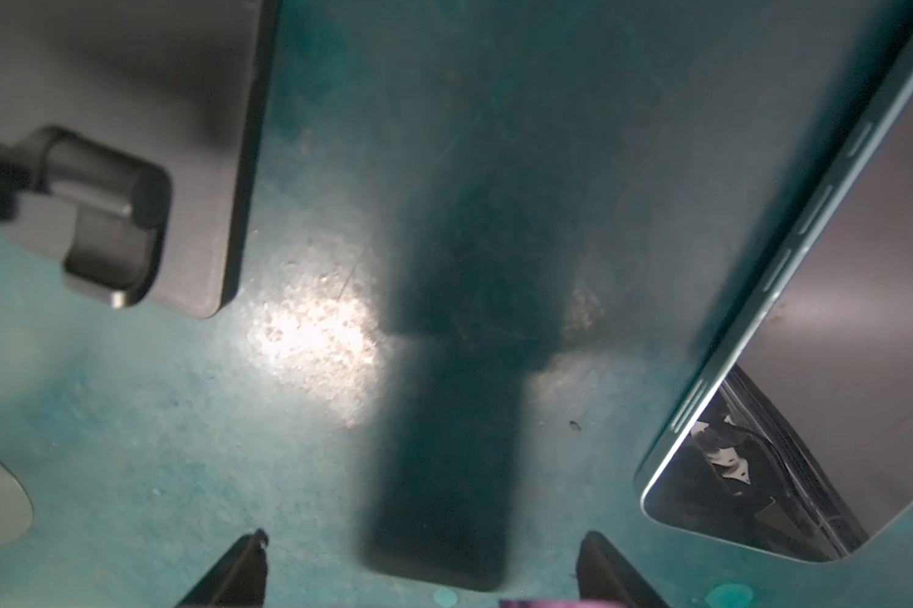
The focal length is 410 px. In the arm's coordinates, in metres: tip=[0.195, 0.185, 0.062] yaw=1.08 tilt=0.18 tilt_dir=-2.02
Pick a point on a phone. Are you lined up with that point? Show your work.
Phone: at (830, 412)
Spot straight below the gripper: (443, 410)
Offset right in the image ≈ 0.107 m
Offset up in the image ≈ 0.015 m
Image right, in the arm's axes = (cos(yaw), sin(yaw)) = (cos(1.08), sin(1.08)) = (0.471, 0.882)
Image up, in the arm's axes = (-sin(yaw), cos(yaw)) = (-0.882, 0.471)
Move = offset right * image right + offset up * image up = 0.107 * (0.471, 0.882) + 0.015 * (-0.882, 0.471) = (0.037, 0.101) m
Target = tip + move = (0.195, 0.185) + (0.037, 0.101) = (0.232, 0.286) m
Distance to move = sqrt(0.037^2 + 0.101^2) = 0.108 m
Lined up (within 0.02 m)? 0.108 >= 0.02, so no
